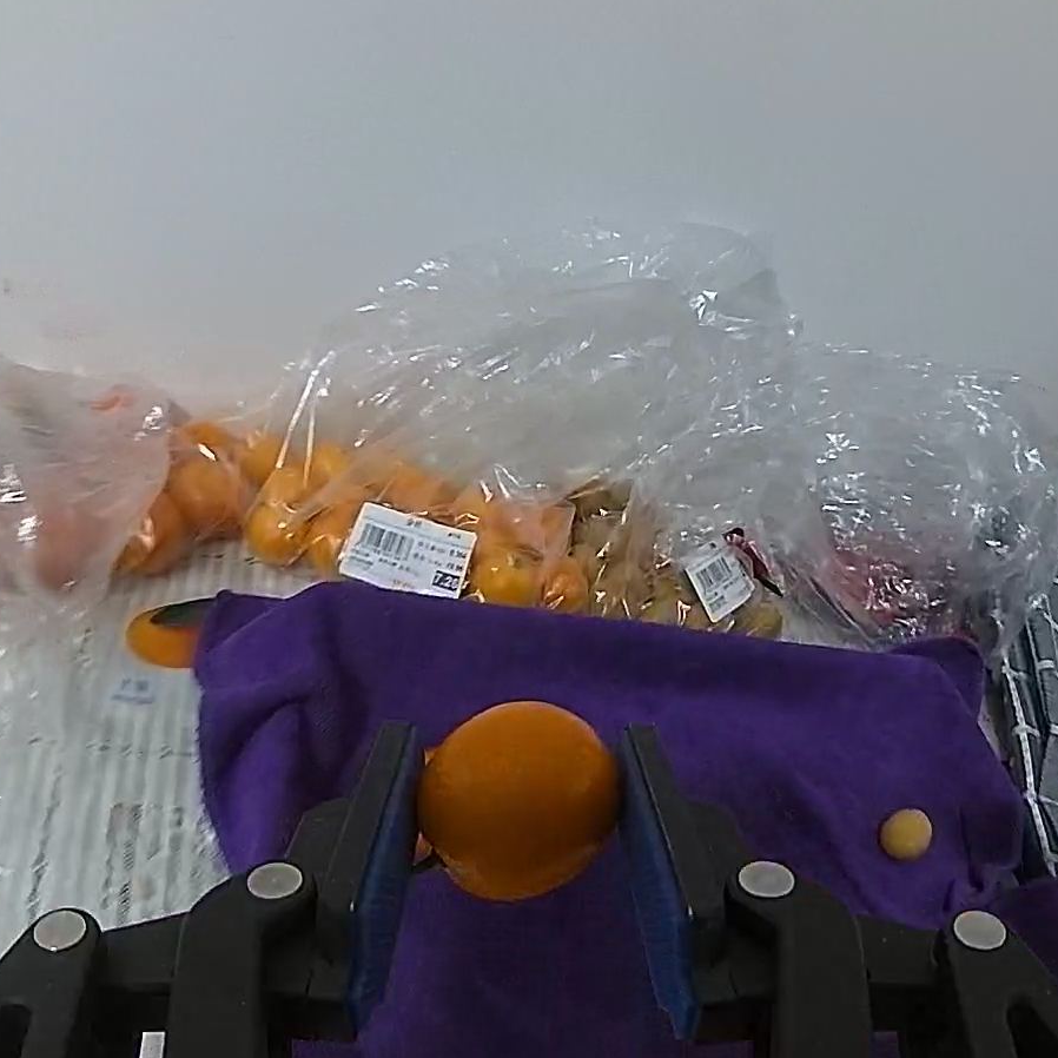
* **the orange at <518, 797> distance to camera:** 4 inches
